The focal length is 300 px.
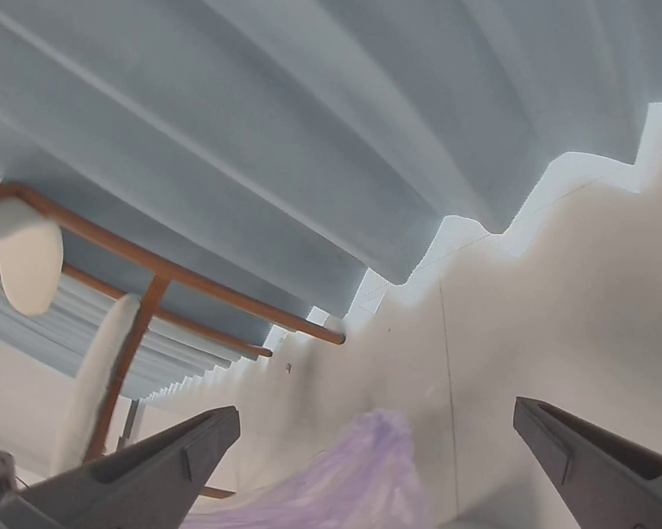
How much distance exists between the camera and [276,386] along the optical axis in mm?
765

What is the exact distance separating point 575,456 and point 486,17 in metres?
0.40

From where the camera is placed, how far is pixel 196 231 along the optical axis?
0.49 metres

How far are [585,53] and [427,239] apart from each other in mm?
381

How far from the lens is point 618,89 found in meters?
0.23

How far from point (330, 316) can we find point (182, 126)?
0.48 metres

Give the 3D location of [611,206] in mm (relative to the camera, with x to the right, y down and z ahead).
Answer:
(373, -81, 292)

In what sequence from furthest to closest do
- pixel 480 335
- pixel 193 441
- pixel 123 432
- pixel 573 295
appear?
pixel 123 432 → pixel 480 335 → pixel 573 295 → pixel 193 441

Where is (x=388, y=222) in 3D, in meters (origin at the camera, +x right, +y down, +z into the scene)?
(0.094, -0.070, 0.483)

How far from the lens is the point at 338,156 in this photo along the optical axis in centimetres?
41.3

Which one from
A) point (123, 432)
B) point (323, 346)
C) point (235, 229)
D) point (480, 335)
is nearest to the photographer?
point (480, 335)

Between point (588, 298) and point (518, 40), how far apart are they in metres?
0.32

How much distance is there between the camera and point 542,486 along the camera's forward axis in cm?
23.7

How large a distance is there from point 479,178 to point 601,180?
0.638 feet

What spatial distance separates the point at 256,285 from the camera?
0.60 m

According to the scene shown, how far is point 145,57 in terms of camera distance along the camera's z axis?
0.950 feet

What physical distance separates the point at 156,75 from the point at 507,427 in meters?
0.61

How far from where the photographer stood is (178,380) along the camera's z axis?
5.008 feet

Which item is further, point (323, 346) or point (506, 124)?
point (323, 346)

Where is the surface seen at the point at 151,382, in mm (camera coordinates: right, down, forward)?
(-1171, 740, 1743)

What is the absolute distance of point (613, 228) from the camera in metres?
0.28

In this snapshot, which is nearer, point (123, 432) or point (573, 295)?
point (573, 295)

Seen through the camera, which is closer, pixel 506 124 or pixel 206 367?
pixel 506 124
